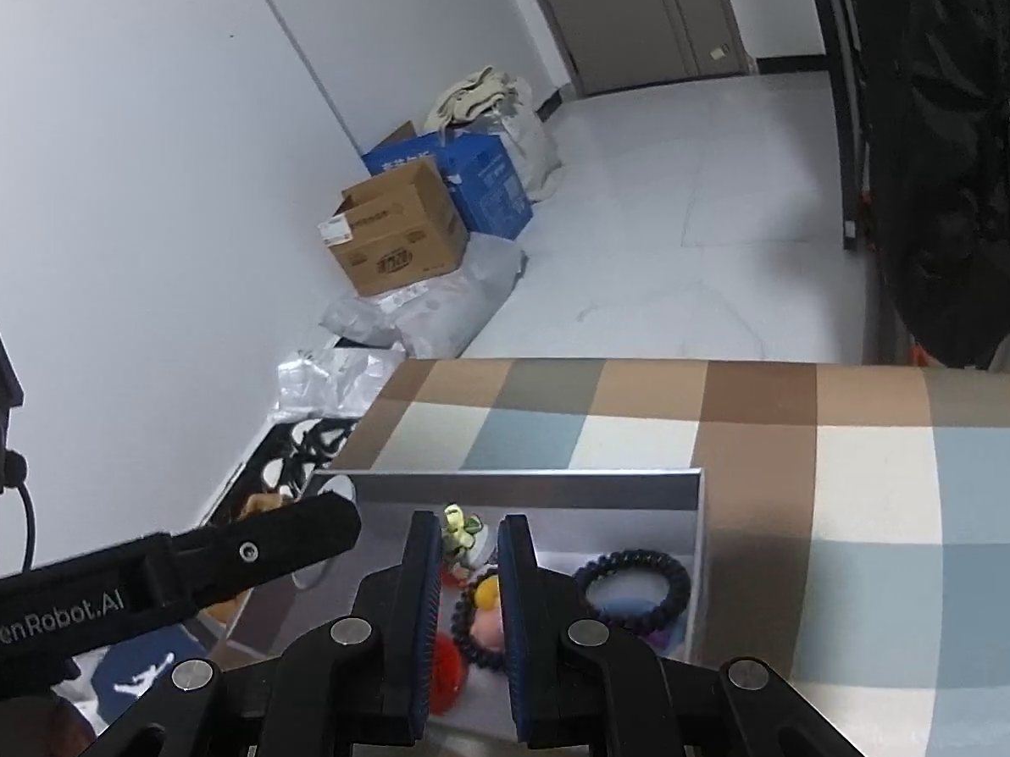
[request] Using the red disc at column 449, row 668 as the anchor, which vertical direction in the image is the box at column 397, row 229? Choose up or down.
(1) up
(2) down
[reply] 1
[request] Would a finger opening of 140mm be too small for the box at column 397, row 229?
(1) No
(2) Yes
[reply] 2
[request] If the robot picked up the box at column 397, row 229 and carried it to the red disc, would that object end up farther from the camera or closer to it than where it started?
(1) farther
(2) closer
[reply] 2
